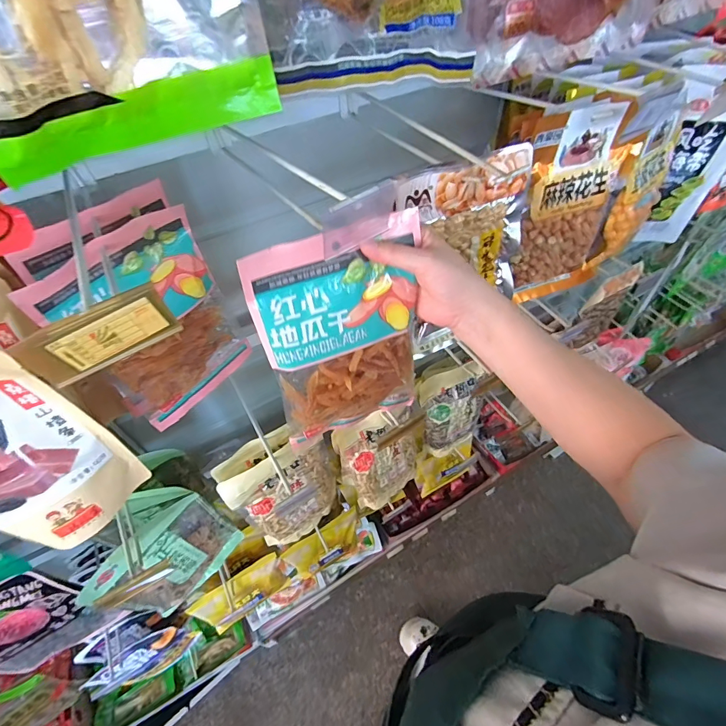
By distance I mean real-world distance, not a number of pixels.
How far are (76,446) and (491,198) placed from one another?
1.587 feet

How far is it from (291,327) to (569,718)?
0.926 ft

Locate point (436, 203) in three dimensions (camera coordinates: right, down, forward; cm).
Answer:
(7.5, -16.3, 40.4)

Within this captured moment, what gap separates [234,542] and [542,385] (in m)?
0.617

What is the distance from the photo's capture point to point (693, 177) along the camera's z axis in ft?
2.150

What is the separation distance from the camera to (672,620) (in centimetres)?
18.0

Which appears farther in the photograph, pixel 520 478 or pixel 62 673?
pixel 520 478

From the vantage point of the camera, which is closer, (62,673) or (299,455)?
(299,455)

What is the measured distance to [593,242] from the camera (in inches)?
21.64

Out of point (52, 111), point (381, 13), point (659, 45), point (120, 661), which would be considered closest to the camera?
point (52, 111)

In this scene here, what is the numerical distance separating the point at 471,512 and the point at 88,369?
1.521m

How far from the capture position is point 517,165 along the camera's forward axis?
412mm

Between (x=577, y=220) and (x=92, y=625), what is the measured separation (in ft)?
2.960

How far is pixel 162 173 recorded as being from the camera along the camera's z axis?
53.4 cm

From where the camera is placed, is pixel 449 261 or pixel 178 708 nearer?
pixel 449 261

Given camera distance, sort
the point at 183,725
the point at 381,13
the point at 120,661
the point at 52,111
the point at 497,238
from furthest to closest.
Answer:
the point at 183,725, the point at 120,661, the point at 497,238, the point at 381,13, the point at 52,111

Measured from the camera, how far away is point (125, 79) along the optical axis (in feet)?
0.704

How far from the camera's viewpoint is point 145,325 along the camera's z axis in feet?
0.793

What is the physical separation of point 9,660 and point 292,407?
574 mm

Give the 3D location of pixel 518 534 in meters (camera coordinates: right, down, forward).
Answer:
(0.559, 0.616, 1.416)

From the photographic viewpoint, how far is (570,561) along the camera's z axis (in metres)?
1.362

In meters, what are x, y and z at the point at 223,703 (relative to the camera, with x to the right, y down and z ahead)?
(-0.438, 1.067, 1.235)

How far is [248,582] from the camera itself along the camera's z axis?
80.1 cm
